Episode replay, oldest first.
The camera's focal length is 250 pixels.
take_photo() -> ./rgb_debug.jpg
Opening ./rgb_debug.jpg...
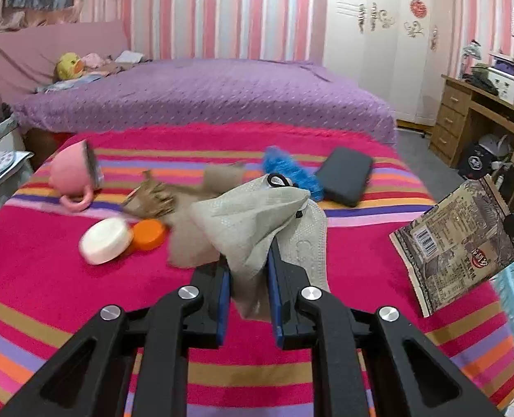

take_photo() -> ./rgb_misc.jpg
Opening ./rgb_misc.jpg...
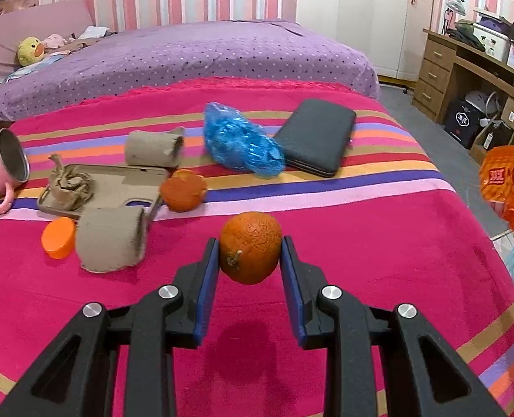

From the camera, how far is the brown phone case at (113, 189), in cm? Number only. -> 22.6
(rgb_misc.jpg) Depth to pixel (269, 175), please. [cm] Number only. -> 23.7
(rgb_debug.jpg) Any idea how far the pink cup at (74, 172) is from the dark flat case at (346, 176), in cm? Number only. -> 39.7
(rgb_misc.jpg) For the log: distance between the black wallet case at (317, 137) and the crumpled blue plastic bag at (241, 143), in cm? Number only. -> 9.7
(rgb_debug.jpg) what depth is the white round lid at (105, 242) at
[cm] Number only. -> 22.4
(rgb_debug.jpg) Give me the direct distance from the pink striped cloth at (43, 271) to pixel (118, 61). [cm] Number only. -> 270.5
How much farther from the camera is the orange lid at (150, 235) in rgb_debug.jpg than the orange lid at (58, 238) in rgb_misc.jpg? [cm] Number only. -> 9.4
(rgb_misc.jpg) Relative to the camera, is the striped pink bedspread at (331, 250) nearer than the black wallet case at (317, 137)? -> yes
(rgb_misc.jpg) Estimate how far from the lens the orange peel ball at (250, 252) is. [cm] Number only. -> 11.0
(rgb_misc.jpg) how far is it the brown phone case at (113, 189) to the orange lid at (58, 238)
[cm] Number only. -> 7.9
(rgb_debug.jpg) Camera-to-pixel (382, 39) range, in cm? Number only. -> 184.6
